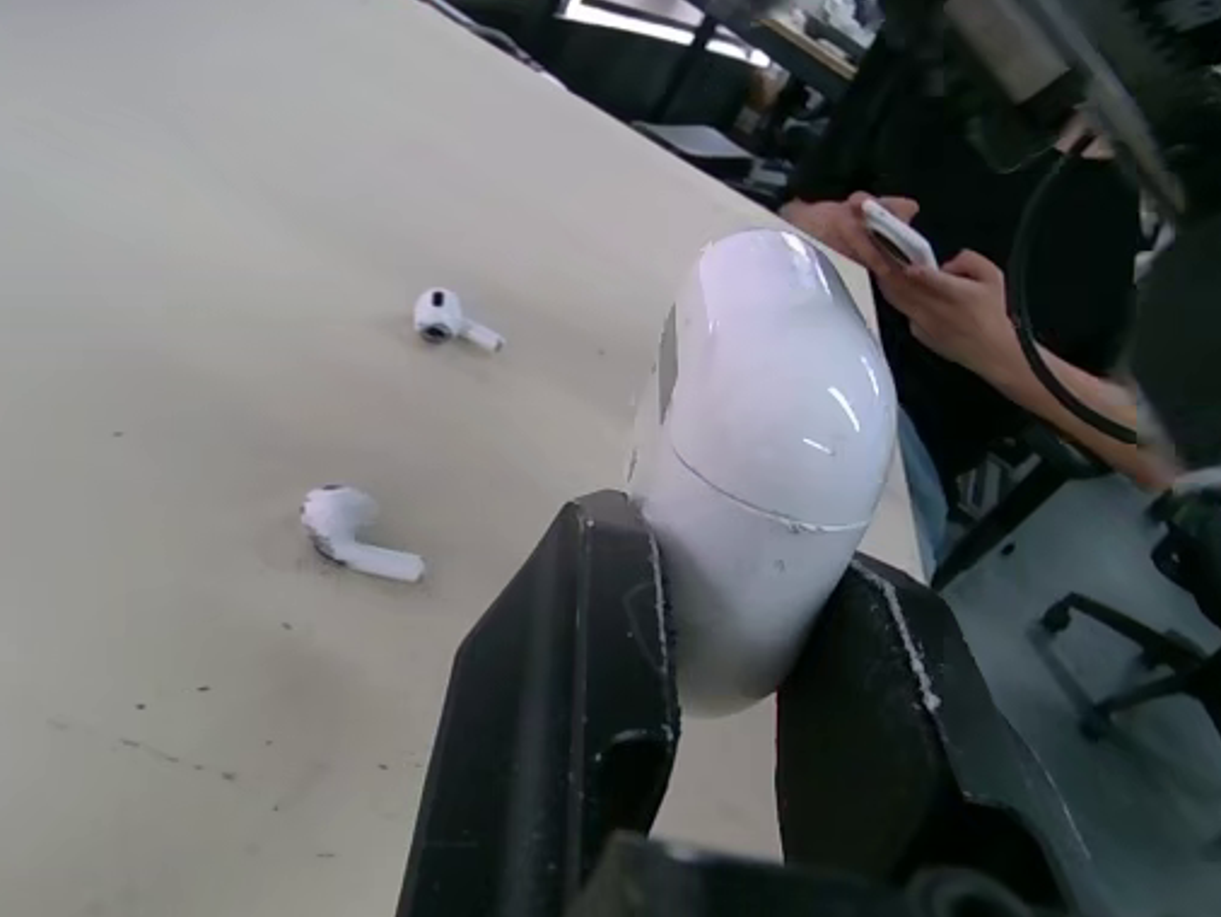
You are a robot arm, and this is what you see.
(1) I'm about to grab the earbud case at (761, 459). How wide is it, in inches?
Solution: 0.8 in
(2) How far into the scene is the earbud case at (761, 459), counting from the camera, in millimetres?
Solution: 75 mm
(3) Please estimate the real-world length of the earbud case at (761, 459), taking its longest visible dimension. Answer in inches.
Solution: 1.7 in
